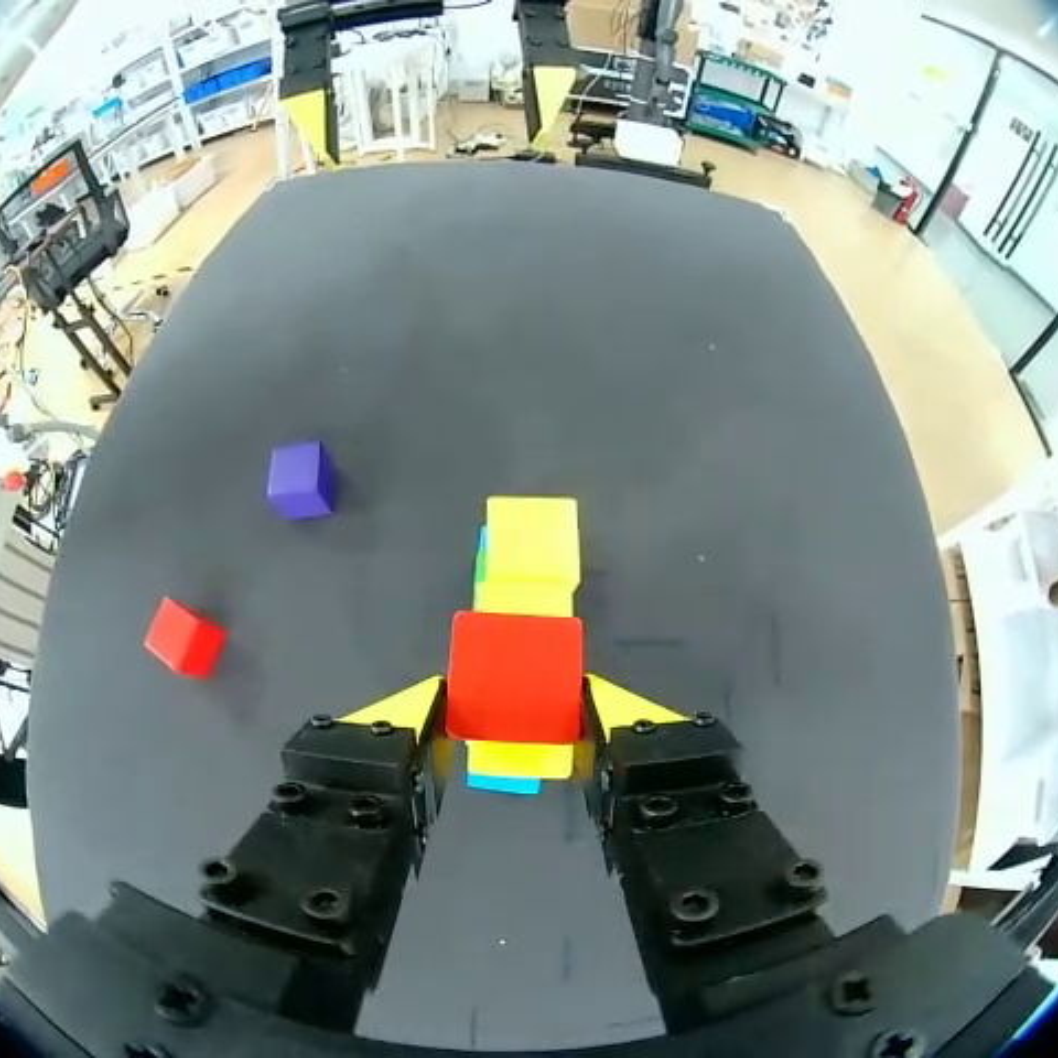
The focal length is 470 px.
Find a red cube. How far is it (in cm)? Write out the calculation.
Location: (512, 675)
Opposite edges: (446, 677), (583, 677)
Apparent span = 583 - 446 = 137 px
Physical span ~ 3.1 cm
Depth = focal length * physical span / apparent span = 470 * 3.1 / 137 = 10.6 cm
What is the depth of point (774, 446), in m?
0.29
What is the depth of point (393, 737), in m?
0.08
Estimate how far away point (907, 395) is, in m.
1.43
